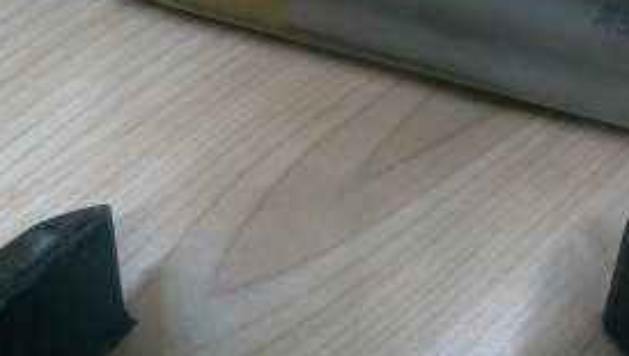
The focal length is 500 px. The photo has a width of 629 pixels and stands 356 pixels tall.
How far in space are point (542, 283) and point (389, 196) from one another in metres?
0.04

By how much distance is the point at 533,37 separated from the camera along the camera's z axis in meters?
0.10

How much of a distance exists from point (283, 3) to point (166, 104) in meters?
0.04

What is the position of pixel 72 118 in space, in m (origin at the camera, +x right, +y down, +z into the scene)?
(-0.057, -0.014, 0.119)

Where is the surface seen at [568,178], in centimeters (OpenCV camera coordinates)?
(5.8, 0.0, 11.3)

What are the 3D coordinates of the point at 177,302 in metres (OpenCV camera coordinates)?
(-0.027, 0.025, 0.099)

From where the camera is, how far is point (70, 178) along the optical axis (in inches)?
4.39

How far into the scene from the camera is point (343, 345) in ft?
0.31

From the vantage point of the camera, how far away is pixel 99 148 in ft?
0.38

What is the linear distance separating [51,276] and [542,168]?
10.1 cm

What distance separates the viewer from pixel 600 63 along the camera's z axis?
0.333ft

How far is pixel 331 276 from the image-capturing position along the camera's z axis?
0.10m

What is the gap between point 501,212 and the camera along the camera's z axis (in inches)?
4.28

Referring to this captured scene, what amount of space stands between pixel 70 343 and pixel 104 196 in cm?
4.6

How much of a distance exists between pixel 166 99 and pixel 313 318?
63 mm

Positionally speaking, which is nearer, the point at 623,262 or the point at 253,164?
the point at 623,262

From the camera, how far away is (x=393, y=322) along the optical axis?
97 millimetres

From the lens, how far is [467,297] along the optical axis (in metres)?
0.10

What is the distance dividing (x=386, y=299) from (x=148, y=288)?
0.05 metres

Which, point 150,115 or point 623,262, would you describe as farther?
point 150,115

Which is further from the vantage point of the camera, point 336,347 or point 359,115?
point 359,115
